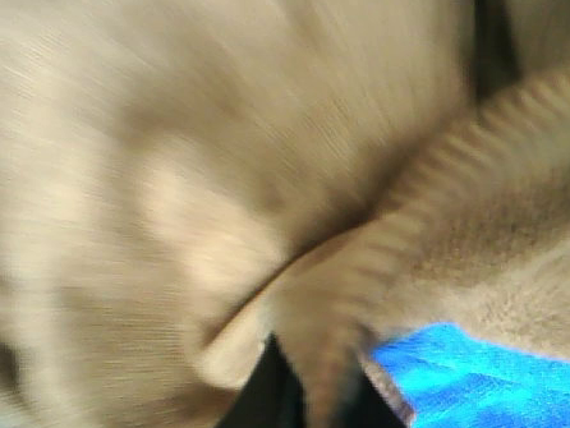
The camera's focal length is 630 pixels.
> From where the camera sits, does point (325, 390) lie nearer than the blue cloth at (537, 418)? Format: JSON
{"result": true}
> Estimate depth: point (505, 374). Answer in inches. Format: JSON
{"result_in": 7.3}
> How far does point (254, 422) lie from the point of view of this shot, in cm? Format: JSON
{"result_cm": 8.5}
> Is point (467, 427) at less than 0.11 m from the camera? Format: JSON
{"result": false}
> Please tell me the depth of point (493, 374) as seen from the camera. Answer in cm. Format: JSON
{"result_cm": 18.8}
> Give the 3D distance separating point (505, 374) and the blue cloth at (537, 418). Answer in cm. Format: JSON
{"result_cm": 2.0}
